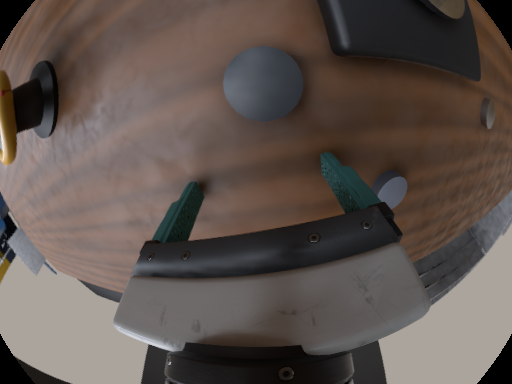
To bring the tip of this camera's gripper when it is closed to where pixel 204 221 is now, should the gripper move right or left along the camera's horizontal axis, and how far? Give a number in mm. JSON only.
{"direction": "left", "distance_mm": 58}

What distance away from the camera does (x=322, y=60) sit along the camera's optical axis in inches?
3.80

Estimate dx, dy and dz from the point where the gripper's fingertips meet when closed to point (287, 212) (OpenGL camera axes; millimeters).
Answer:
(30, -34, -24)

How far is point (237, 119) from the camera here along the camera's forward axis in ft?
0.409

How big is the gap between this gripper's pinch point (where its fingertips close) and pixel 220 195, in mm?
41

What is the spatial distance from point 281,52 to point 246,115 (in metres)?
0.049

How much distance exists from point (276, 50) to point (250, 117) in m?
0.049

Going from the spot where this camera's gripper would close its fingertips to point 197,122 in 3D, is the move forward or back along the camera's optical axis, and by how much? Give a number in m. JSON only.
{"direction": "back", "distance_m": 0.027}

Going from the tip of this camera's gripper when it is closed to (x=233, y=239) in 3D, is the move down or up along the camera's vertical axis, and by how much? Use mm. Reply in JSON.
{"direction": "down", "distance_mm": 32}

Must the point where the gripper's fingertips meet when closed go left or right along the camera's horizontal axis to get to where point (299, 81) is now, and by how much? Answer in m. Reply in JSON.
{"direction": "right", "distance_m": 0.026}

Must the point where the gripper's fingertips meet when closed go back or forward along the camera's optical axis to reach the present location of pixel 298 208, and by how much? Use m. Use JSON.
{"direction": "forward", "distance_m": 0.021}

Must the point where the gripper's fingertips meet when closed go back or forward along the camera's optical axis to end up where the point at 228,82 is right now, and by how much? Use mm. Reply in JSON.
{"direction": "back", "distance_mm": 56}

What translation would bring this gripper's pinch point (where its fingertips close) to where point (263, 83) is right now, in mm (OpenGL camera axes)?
(3, 53, 58)

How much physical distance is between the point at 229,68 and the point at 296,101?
49 millimetres

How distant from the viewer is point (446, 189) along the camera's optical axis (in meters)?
0.157

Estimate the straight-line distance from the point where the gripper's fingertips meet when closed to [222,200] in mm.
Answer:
44

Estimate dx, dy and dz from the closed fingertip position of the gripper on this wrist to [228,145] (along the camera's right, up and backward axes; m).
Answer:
(-0.024, 0.024, 0.015)

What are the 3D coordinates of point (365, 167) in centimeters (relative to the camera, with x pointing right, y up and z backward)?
(10.5, 2.3, -14.5)

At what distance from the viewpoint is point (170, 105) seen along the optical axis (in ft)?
0.381

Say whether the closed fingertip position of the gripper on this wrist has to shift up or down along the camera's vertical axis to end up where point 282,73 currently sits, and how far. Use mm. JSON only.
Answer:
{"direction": "up", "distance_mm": 59}
